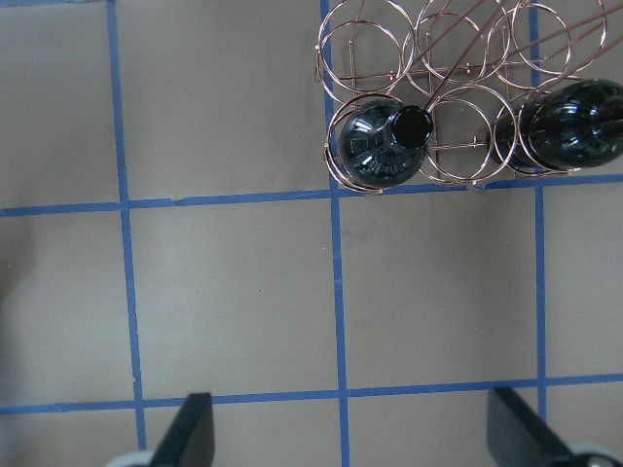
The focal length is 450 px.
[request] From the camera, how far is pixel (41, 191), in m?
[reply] It's roughly 0.523 metres from the lens.
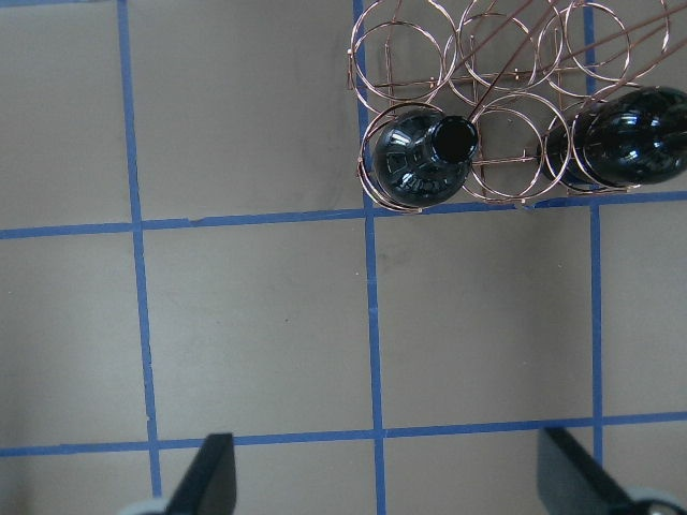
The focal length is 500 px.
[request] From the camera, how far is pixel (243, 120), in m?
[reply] It's roughly 0.517 metres from the lens.
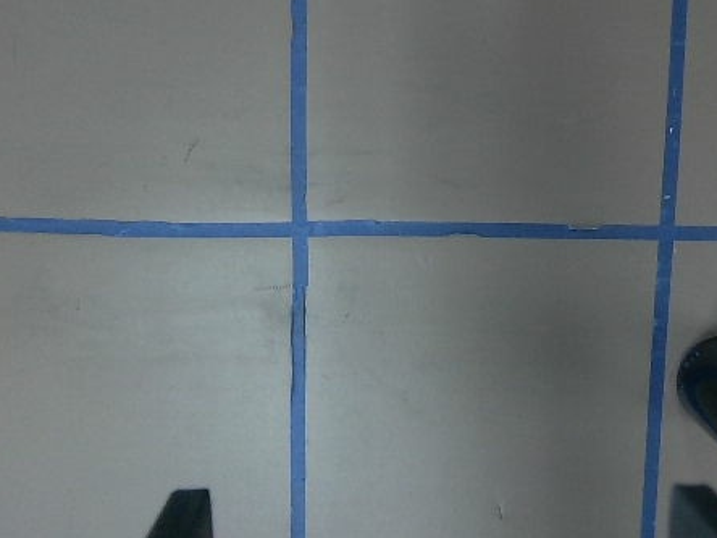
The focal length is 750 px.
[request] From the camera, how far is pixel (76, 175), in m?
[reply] It's roughly 0.487 metres from the lens.
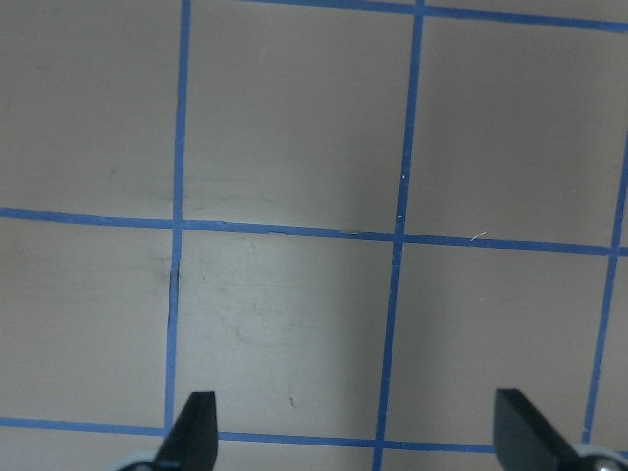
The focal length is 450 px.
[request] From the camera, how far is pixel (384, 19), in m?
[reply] It's roughly 0.471 metres from the lens.
